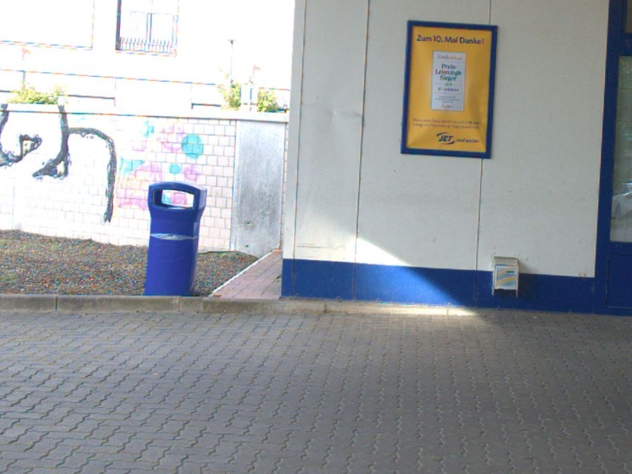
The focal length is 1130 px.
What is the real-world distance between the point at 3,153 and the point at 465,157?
10184mm

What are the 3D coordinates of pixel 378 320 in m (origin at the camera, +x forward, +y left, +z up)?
(8.92, -0.49, -0.63)

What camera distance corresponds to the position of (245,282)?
10.5 meters

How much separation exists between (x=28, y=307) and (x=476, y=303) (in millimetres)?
3684

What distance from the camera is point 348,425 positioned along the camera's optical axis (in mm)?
9181

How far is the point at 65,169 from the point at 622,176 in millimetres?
9492

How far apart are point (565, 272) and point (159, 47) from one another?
32309 millimetres

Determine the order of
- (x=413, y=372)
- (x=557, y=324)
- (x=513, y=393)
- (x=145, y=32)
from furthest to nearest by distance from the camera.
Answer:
(x=145, y=32), (x=557, y=324), (x=413, y=372), (x=513, y=393)

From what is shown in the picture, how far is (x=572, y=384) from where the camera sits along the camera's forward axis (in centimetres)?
695

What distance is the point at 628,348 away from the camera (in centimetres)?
801

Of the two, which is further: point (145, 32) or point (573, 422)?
point (145, 32)

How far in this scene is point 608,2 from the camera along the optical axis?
355 inches

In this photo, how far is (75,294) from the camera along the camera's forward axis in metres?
9.93

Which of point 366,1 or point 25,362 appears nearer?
point 25,362

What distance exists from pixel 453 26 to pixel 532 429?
4065mm

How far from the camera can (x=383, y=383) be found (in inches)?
271

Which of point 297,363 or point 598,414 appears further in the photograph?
point 297,363

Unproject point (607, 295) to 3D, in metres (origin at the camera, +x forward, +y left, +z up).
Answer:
(9.17, -2.40, -0.47)

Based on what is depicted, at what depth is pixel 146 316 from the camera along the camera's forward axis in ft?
30.1

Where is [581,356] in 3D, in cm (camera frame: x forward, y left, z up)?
(764, -182, -78)

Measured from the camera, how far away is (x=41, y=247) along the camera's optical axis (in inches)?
584

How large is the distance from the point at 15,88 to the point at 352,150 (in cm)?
3203

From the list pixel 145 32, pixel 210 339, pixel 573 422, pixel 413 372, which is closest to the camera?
pixel 573 422
